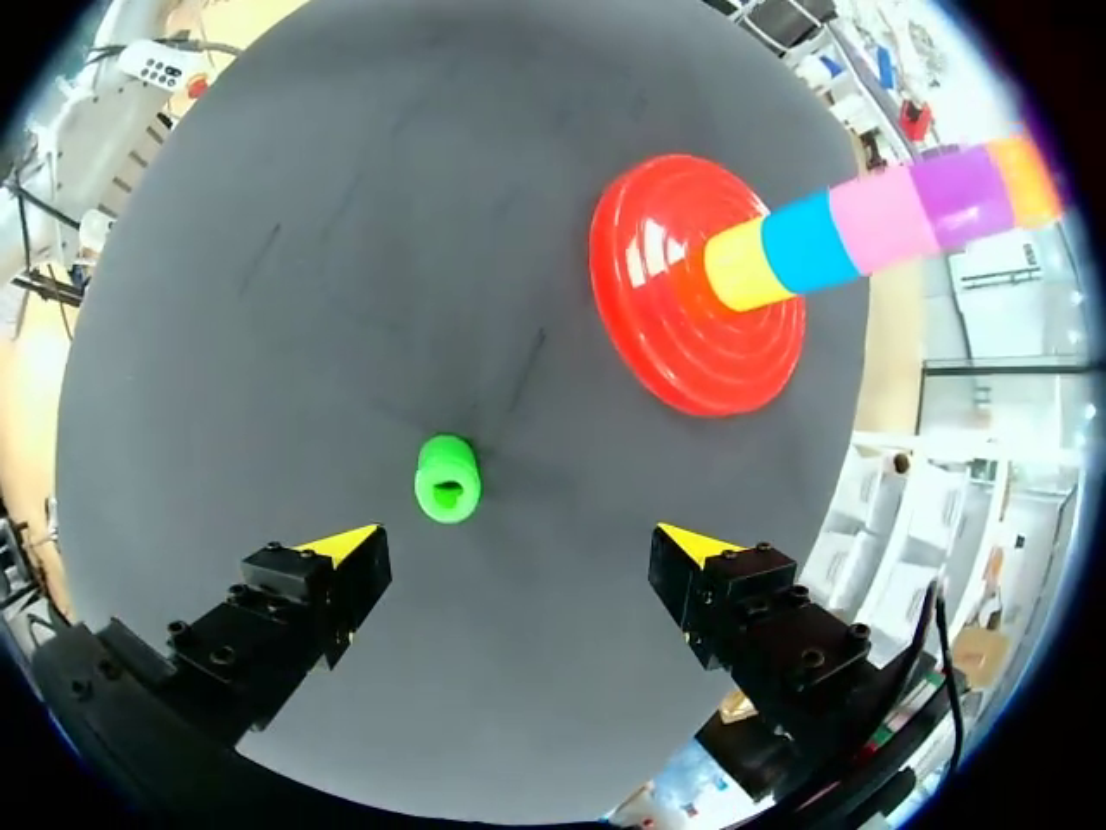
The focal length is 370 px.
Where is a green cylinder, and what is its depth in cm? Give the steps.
Position in the image: (444, 479)
Endpoints: (413, 479), (481, 479)
Apparent size = 481 - 413 = 68 px
Actual size ≈ 2.4 cm
Distance = focal length * actual size / apparent size = 370 * 2.4 / 68 = 13.1 cm
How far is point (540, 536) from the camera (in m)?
0.189
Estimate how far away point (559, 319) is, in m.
0.187
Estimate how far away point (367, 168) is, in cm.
16.1
